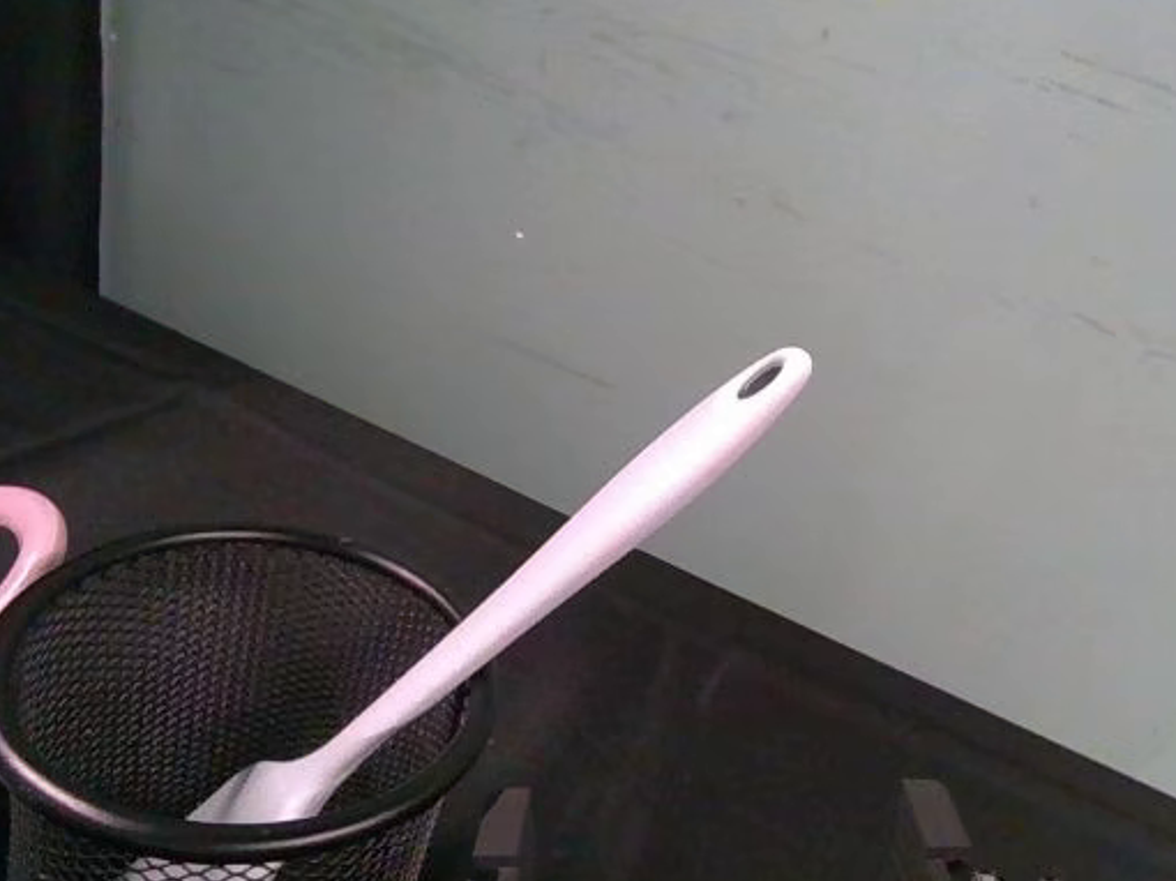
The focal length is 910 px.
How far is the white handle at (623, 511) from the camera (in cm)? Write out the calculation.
True span ≈ 13.3 cm
Edge pixels: (319, 765), (808, 357)
Apparent span = √((808 - 319)² + (765 - 357)²) = 637 px
Distance from the camera = focal length · true span / apparent span = 910 · 13.3 / 637 = 19.0 cm
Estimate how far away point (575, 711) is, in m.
0.336
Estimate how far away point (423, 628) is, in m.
0.207
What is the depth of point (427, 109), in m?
0.731
